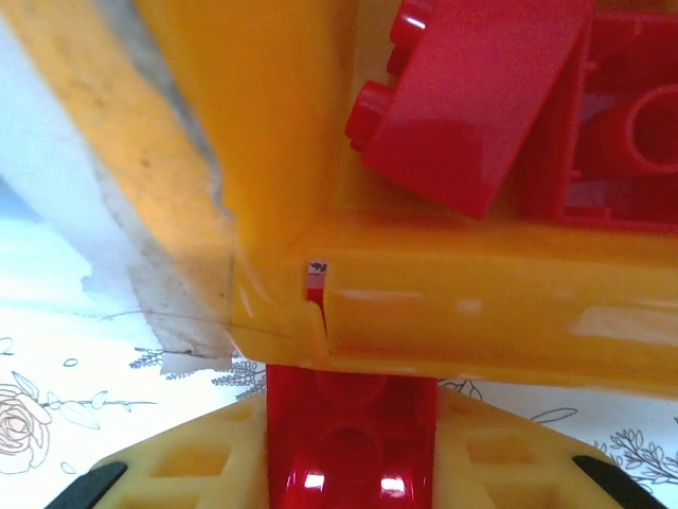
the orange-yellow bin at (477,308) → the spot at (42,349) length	4.4 inches
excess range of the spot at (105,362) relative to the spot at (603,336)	2.1 inches
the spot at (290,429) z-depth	2.9 inches
